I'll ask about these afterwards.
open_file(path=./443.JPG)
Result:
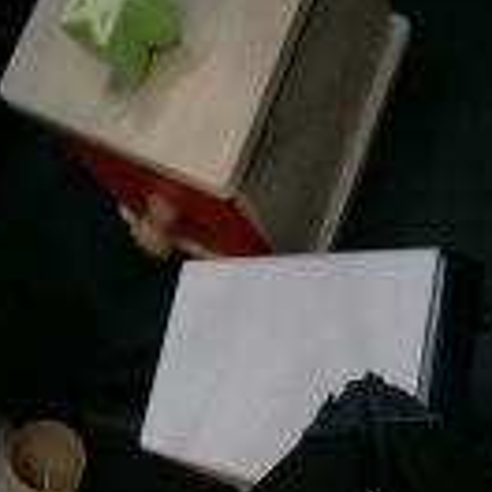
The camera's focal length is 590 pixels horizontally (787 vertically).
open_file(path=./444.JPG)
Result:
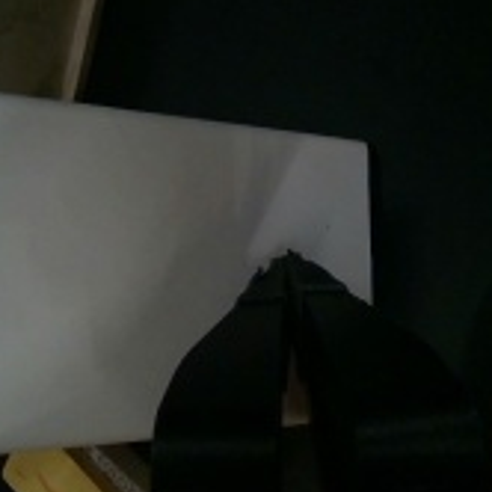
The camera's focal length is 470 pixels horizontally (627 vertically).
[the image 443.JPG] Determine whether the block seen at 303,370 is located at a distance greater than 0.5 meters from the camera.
no
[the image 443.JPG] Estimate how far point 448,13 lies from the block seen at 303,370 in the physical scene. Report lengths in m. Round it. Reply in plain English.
Somewhere around 0.23 meters.
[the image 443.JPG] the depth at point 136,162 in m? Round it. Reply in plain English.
It's roughly 0.27 meters from the lens.
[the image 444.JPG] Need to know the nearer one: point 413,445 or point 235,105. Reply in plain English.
Point 413,445 is closer to the camera.
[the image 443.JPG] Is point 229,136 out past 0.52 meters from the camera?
no
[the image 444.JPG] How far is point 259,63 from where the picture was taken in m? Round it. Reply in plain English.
I'd estimate 0.24 meters.
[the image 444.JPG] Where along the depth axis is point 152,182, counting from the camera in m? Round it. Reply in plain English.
Estimated at 0.12 meters.
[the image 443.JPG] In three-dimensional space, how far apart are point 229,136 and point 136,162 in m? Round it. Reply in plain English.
Around 0.05 meters.
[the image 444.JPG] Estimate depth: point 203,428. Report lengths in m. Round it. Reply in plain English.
Roughly 0.07 meters.
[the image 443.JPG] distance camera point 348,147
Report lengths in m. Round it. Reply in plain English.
0.33 meters.
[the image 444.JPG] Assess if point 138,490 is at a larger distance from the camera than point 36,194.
yes
